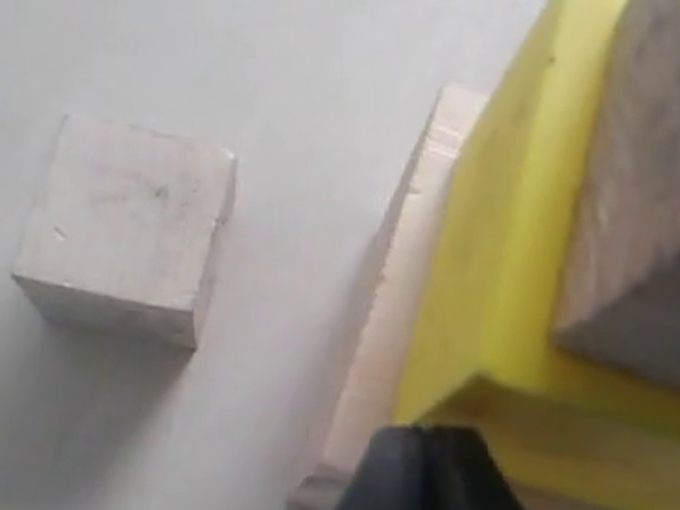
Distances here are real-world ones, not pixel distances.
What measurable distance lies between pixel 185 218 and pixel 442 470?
119mm

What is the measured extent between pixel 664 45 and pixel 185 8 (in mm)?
198

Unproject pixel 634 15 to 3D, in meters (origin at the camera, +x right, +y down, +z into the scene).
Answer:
(0.035, -0.029, 0.107)

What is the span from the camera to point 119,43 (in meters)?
0.261

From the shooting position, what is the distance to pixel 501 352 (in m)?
0.100

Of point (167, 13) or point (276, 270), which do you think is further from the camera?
point (167, 13)

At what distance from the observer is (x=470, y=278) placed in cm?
11.9

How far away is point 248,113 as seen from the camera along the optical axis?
0.259m

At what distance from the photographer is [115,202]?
0.206 meters

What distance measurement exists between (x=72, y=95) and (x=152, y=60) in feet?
0.077

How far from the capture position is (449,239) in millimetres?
148

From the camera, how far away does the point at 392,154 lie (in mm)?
261

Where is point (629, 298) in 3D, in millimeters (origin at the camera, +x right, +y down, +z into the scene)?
(27, 4, 82)

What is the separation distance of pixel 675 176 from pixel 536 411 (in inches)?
1.47

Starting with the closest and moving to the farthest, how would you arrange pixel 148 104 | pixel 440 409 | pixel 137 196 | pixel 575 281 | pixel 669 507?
1. pixel 575 281
2. pixel 440 409
3. pixel 669 507
4. pixel 137 196
5. pixel 148 104

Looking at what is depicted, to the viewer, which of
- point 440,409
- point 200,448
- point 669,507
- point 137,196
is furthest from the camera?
point 200,448

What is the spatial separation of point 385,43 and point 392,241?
12.4 centimetres

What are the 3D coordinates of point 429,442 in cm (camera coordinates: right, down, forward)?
(1.1, 2.3, 11.0)

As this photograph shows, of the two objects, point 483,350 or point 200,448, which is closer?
point 483,350

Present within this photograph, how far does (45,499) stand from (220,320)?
2.27 inches

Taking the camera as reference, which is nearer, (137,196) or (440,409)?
(440,409)

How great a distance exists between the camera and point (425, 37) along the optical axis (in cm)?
27.5

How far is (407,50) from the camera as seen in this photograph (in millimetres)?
273
